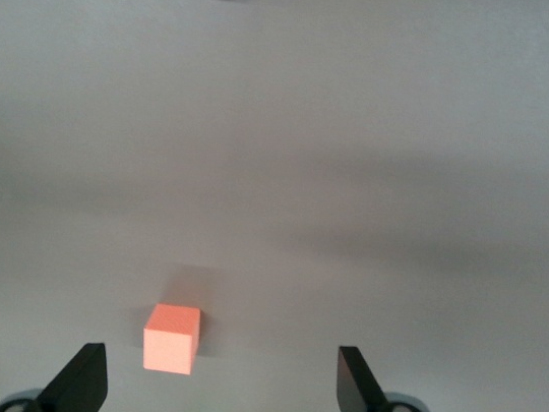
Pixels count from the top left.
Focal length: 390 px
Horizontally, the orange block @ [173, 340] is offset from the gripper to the left.
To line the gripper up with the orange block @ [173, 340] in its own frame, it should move 0.085 meters to the left and 0.143 meters down.
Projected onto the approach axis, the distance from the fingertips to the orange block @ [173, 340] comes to 0.319 meters.
